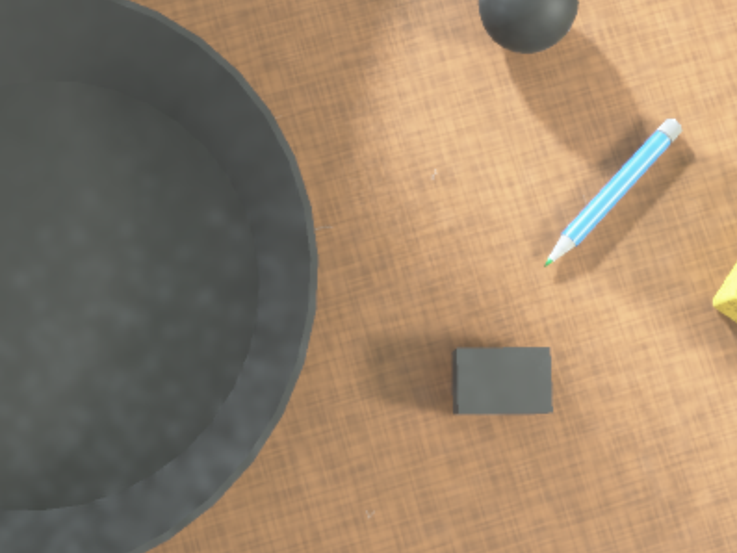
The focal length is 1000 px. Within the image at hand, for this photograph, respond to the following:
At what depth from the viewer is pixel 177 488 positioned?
1.287 feet

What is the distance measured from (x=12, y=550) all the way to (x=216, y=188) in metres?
0.169

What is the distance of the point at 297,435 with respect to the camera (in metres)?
0.421

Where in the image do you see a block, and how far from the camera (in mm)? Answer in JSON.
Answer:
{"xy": [502, 381], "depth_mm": 403}

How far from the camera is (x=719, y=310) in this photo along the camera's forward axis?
1.410ft

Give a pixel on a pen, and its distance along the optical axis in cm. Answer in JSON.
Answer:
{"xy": [617, 188], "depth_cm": 43.1}

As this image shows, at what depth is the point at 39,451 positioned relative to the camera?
1.360ft

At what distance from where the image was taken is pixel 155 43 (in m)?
0.413

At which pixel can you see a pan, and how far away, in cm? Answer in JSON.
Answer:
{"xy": [28, 284], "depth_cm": 42.6}

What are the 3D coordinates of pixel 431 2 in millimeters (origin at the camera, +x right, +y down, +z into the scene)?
(29, -124, 453)

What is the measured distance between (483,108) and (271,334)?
0.140 meters

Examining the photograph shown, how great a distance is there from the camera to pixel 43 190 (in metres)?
0.433

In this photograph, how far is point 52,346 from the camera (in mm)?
422

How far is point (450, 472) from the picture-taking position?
41.9 cm

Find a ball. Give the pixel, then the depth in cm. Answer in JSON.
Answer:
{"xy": [528, 2], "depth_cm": 41.1}

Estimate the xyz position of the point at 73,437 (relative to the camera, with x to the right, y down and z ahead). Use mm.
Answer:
(-124, 67, 416)
